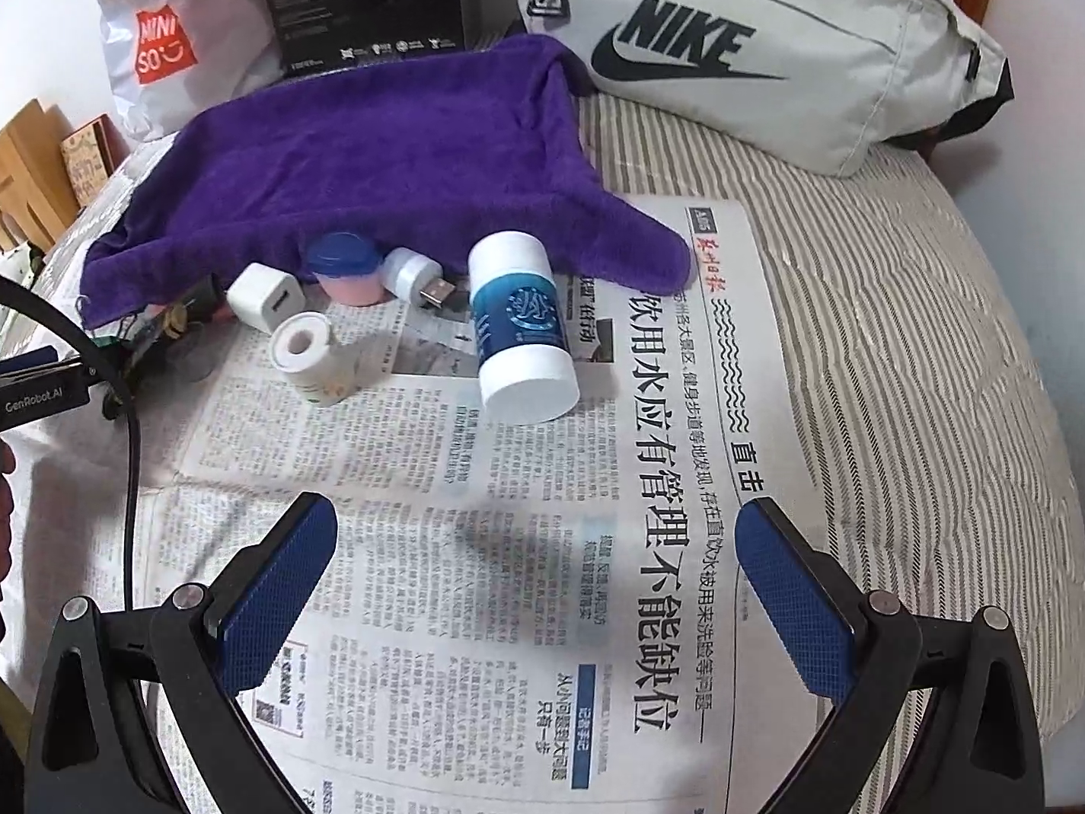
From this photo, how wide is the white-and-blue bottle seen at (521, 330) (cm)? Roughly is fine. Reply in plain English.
The width of the white-and-blue bottle seen at (521, 330) is 3 cm.
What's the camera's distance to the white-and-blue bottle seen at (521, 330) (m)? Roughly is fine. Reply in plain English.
The white-and-blue bottle seen at (521, 330) lies at roughly 0.17 m from the camera.
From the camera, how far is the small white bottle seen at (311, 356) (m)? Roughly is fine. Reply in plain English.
The z-distance from the camera to the small white bottle seen at (311, 356) is 0.17 m.
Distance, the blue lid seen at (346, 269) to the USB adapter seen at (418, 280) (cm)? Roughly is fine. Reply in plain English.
The distance from the blue lid seen at (346, 269) to the USB adapter seen at (418, 280) is 3 cm.
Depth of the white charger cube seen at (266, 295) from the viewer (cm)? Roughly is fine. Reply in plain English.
The depth of the white charger cube seen at (266, 295) is 20 cm.
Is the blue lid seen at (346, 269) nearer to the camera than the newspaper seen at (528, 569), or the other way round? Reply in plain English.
For the newspaper seen at (528, 569) versus the blue lid seen at (346, 269), closer to the camera is the newspaper.
